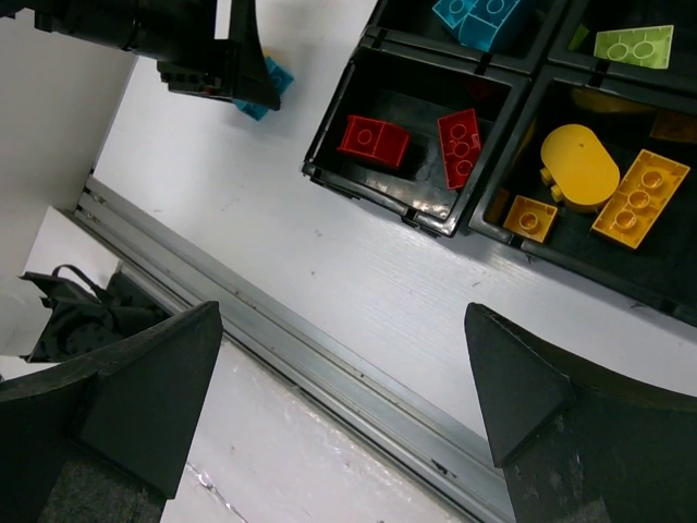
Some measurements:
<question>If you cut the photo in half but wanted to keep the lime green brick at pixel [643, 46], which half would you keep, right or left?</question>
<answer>right</answer>
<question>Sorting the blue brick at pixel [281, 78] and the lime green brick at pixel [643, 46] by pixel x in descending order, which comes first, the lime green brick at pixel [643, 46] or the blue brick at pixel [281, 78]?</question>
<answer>the lime green brick</answer>
